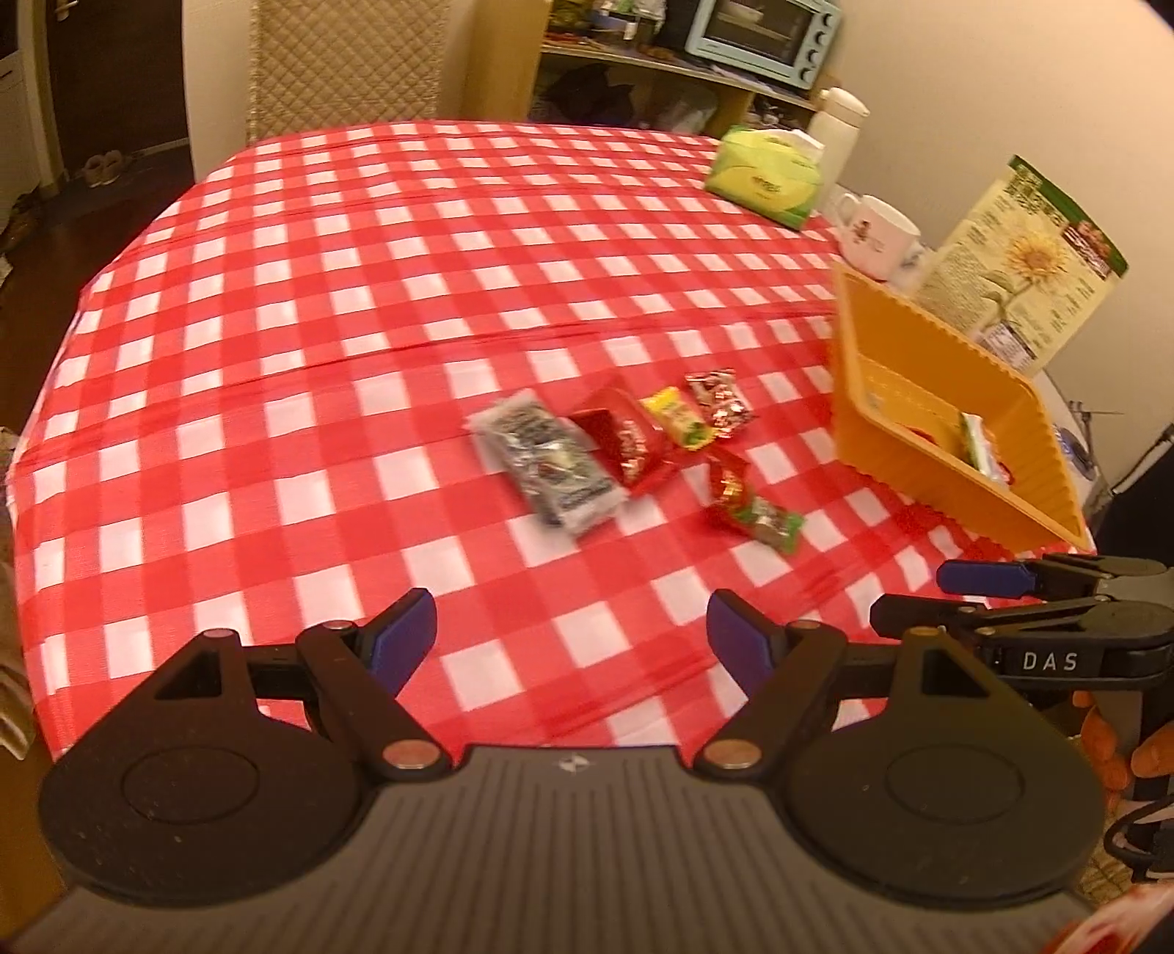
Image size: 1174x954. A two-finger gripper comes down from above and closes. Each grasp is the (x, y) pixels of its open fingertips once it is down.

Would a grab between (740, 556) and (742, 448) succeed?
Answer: Yes

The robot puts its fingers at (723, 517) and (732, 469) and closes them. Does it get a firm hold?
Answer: No

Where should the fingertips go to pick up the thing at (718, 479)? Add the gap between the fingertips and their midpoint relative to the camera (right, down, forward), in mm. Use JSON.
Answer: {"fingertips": [[685, 475], [805, 541]], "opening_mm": 86, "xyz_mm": [104, 26, 316]}

